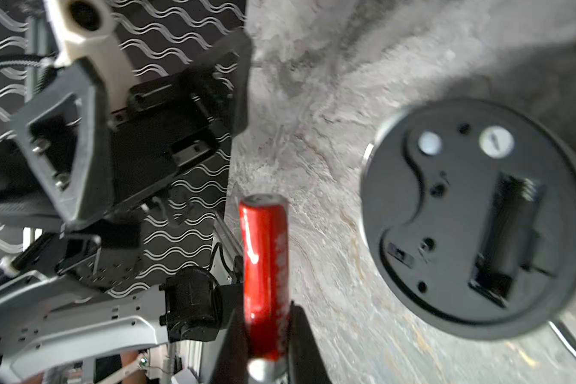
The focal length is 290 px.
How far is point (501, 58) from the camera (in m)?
0.187
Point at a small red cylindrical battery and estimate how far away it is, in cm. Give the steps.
Pixel: (263, 210)
Endpoints: (244, 288), (288, 286)
Apparent size = sqrt((288 - 244)^2 + (288 - 286)^2) = 44 px
Real size: about 1.2 cm
Distance from the camera = focal length * real size / apparent size = 290 * 1.2 / 44 = 7.9 cm
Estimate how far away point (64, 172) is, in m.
0.157
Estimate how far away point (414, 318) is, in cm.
23.2
